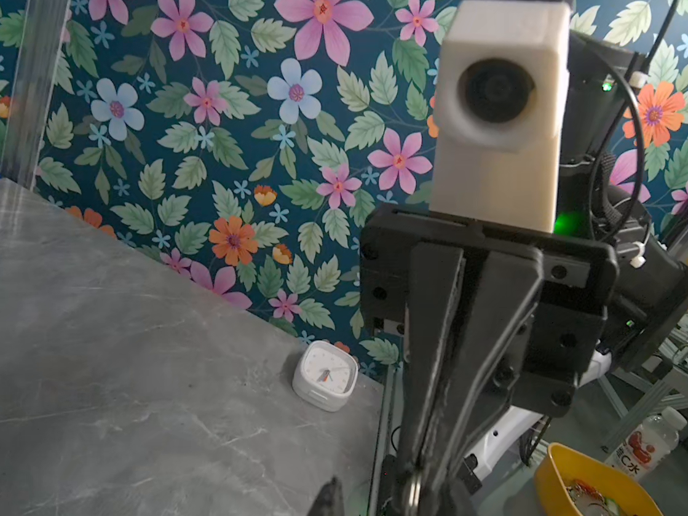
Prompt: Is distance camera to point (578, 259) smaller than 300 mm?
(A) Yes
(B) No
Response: (A) Yes

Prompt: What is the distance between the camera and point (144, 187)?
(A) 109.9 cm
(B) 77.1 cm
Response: (B) 77.1 cm

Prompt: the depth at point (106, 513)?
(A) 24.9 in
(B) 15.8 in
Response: (B) 15.8 in

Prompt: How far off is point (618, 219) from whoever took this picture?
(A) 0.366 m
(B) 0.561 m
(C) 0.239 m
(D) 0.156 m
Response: (C) 0.239 m

